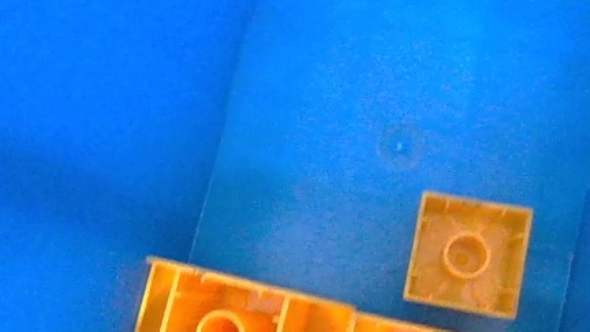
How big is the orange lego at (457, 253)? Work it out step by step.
Real size ≈ 3.1 cm
Opposite edges: (414, 246), (523, 264)
Size in the image = sqrt((523 - 414)^2 + (264 - 246)^2) = 110 px
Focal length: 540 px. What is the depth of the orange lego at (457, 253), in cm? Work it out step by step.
Depth = focal length * real size / size in the image = 540 * 3.1 / 110 = 15.2 cm
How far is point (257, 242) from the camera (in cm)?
18.2
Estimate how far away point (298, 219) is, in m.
0.182
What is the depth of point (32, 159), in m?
0.114
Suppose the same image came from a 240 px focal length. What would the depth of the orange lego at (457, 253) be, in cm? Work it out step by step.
Depth = focal length * real size / size in the image = 240 * 3.1 / 110 = 6.8 cm
